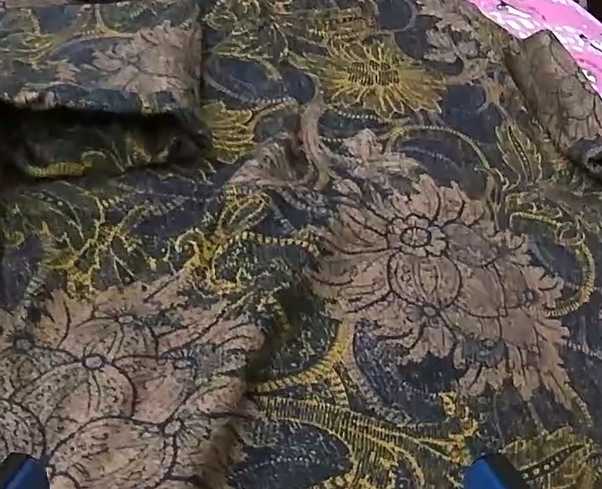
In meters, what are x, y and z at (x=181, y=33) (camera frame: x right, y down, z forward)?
(-0.065, -0.123, 0.267)

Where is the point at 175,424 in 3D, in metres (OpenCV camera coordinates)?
(-0.038, 0.054, 0.142)

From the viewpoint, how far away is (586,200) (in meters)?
0.31

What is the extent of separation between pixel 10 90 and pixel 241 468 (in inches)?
7.20

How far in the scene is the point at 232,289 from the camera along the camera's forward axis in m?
0.18

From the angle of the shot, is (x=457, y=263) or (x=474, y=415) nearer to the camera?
(x=474, y=415)

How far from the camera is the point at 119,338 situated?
162 millimetres

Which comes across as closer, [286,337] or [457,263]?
[286,337]

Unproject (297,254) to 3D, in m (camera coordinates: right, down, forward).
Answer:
(-0.001, 0.004, 0.191)

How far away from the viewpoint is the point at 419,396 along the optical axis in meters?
0.17

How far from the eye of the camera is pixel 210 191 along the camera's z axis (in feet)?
0.72

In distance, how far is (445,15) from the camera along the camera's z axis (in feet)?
1.25

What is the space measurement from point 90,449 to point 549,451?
6.51 inches

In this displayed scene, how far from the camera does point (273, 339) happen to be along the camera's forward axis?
0.559 ft

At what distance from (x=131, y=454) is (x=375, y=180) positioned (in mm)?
174

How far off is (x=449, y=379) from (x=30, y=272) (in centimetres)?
16.2

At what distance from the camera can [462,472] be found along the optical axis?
0.496 ft

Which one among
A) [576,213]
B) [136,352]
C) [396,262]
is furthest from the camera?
[576,213]

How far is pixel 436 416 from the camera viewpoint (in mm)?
166

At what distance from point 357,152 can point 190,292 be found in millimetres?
131

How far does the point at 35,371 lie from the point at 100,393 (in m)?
0.03

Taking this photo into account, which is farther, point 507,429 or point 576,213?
point 576,213

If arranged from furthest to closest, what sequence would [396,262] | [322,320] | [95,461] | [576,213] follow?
[576,213]
[396,262]
[322,320]
[95,461]
